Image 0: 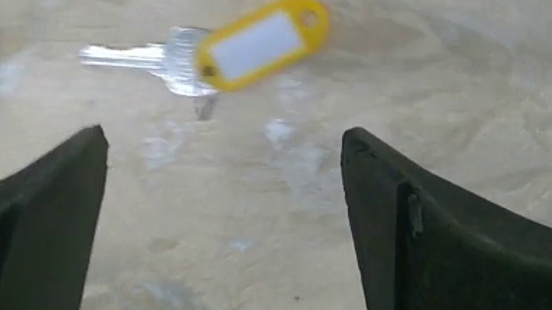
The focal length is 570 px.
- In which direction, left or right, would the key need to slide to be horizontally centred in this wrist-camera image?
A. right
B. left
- A
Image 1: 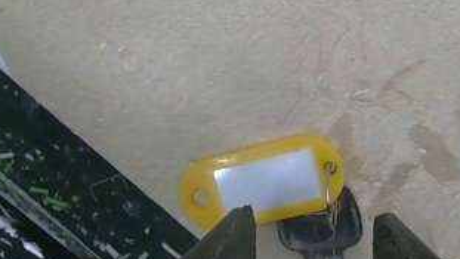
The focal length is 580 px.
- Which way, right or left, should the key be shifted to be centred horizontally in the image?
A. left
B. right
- A
